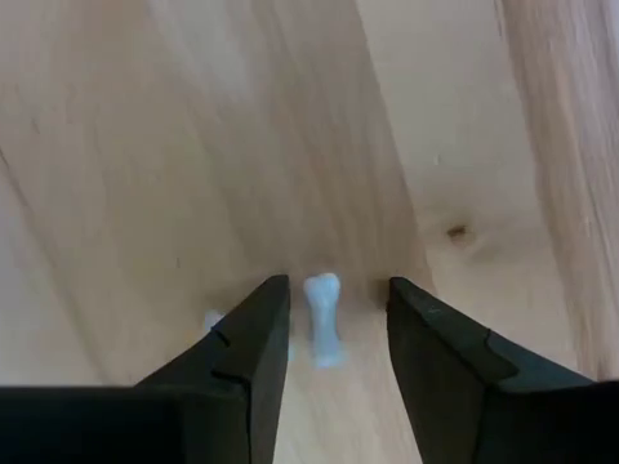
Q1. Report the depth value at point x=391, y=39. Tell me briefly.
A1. By my estimate, point x=391, y=39 is 9.3 centimeters from the camera.

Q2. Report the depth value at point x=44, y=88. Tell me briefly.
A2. By my estimate, point x=44, y=88 is 9.1 centimeters from the camera.

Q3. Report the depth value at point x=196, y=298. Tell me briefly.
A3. By my estimate, point x=196, y=298 is 10.6 centimeters from the camera.

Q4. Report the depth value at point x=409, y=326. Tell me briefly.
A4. By my estimate, point x=409, y=326 is 8.8 centimeters from the camera.

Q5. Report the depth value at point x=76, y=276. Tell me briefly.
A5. By my estimate, point x=76, y=276 is 10.3 centimeters from the camera.

